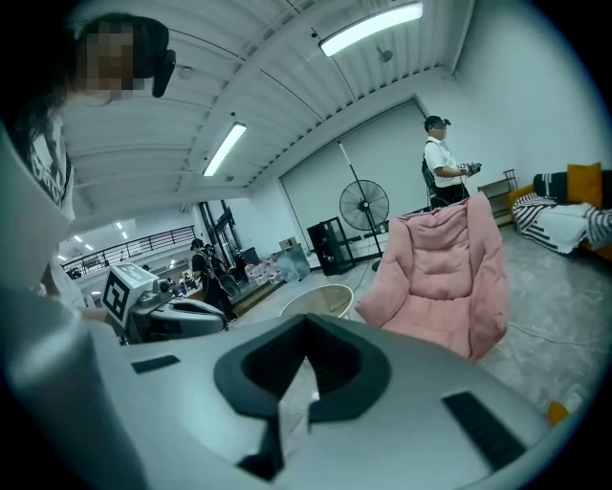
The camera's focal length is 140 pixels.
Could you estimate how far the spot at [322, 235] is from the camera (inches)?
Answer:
The camera is 104.8 inches from the spot at [322, 235].
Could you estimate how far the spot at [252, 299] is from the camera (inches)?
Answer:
The camera is 107.6 inches from the spot at [252, 299].
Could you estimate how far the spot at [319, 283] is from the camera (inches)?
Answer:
The camera is 102.8 inches from the spot at [319, 283].
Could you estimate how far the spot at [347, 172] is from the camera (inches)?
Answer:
The camera is 108.1 inches from the spot at [347, 172].
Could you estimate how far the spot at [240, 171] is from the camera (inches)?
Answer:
The camera is 120.6 inches from the spot at [240, 171].
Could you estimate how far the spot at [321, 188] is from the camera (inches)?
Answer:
The camera is 123.2 inches from the spot at [321, 188].
